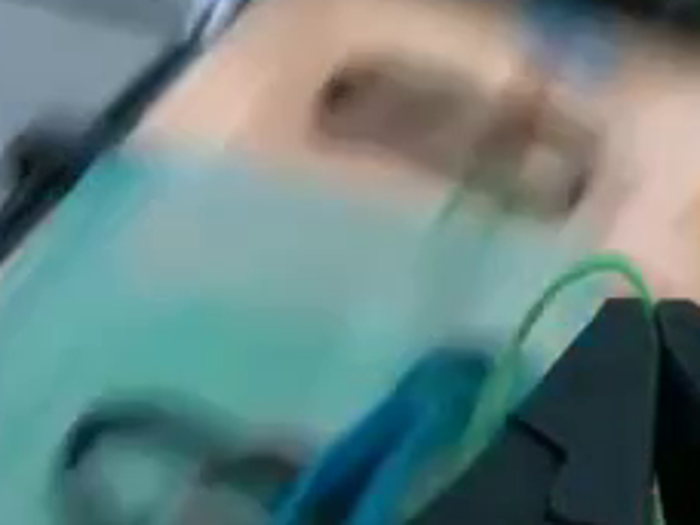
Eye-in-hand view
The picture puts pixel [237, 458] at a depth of 36.3 cm.
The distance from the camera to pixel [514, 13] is 59.5 cm.
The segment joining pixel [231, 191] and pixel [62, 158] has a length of 7.5 cm.
